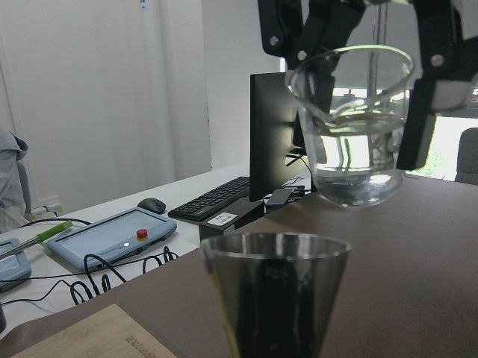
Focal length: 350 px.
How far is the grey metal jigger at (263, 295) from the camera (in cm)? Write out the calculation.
Real span ≈ 4.2 cm
Edges: (216, 295), (334, 295)
Span in pixels = 334 − 216 = 118 px
Distance from the camera = focal length × real span / span in pixels = 350 × 4.2 / 118 = 12.5 cm
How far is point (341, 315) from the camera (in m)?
0.517
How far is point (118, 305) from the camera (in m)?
0.557
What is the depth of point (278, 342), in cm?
12.5
